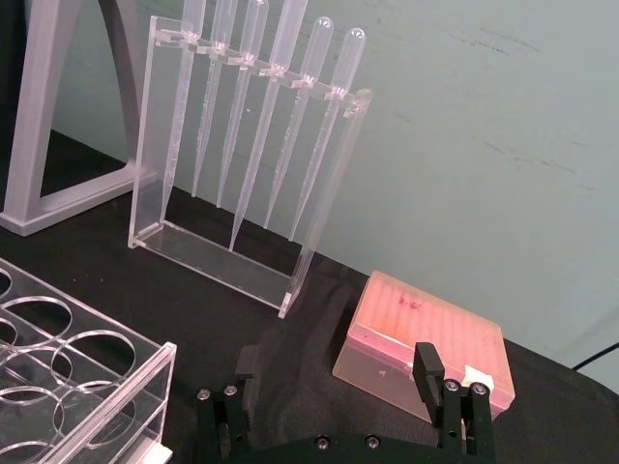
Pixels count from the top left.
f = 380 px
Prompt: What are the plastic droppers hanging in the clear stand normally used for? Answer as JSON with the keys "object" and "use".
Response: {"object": "transfer pipette", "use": "drawing up and dispensing small amounts of liquid"}

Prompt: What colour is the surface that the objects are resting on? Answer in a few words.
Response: Black

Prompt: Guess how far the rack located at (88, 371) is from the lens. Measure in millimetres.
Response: 220

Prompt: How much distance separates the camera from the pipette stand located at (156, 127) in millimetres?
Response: 296

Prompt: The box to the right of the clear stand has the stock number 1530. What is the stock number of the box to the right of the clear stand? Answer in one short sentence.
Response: Its stock number is 1530.

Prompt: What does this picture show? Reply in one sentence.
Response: A robot gripper faces a dark-covered table holding a clear stand of plastic pipettes, a pink box and a clear rack with round holes.

